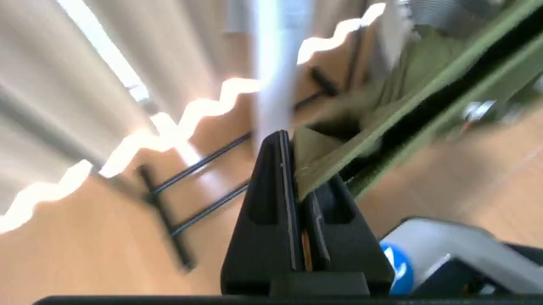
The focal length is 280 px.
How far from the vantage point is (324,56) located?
3.680 feet

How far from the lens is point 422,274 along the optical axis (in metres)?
0.537

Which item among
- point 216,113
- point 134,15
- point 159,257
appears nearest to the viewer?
point 134,15

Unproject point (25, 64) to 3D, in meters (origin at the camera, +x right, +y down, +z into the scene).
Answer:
(-0.564, -0.203, 0.640)

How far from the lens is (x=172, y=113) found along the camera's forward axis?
0.972 m

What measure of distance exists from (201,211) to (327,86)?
636mm

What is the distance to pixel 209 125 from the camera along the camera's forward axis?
3.429ft

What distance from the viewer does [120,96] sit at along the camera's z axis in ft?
2.688

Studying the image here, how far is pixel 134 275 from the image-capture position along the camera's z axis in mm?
834

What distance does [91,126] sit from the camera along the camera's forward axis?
2.797 ft

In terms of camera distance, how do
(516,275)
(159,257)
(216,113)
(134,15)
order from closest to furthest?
(516,275) < (134,15) < (159,257) < (216,113)

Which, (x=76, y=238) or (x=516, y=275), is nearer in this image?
(x=516, y=275)

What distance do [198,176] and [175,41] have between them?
0.434 m

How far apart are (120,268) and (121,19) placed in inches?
28.09

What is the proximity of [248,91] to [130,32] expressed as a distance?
1.586 ft

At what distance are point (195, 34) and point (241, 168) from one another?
44.0 centimetres

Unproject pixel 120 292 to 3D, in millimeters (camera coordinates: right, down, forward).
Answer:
(-442, 420, 819)

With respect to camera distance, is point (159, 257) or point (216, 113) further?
point (216, 113)

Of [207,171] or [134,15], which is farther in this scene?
[207,171]

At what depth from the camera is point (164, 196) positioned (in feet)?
3.050

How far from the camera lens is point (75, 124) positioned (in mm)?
803

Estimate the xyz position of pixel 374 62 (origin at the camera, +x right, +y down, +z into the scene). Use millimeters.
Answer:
(326, -277, 849)

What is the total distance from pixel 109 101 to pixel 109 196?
33.9 cm
